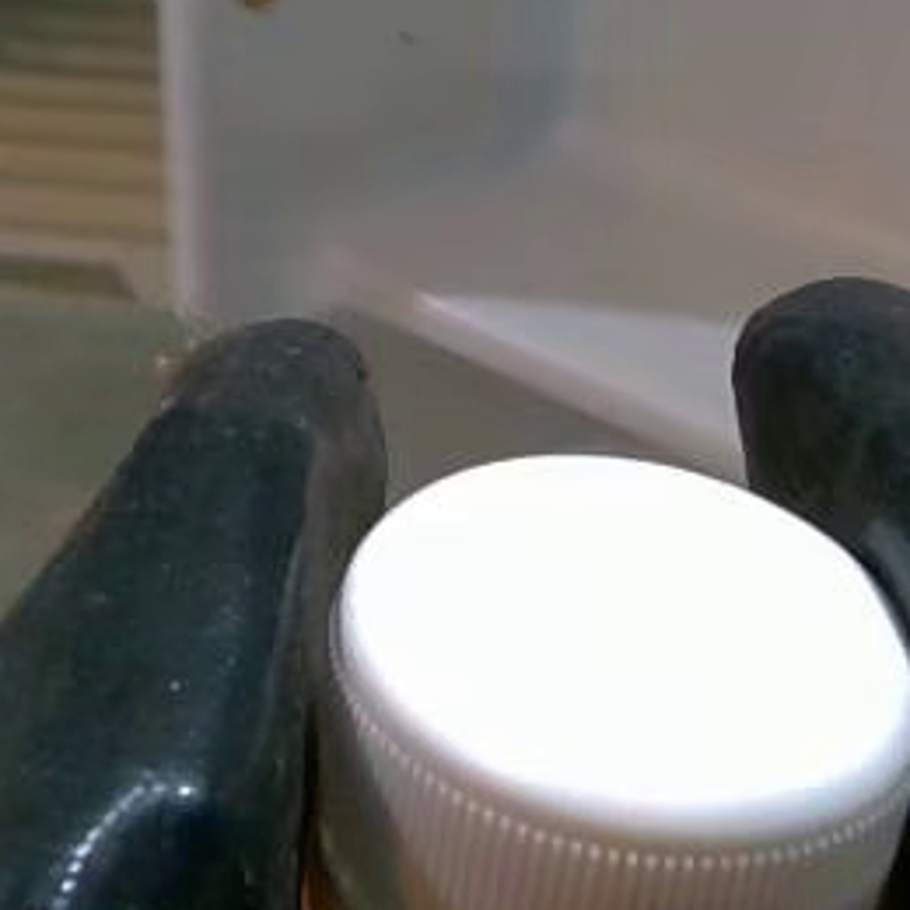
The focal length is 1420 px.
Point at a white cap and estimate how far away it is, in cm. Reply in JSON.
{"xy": [621, 722], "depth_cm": 6.1}
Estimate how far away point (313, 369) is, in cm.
8.5
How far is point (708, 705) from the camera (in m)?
0.062
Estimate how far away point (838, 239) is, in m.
0.257
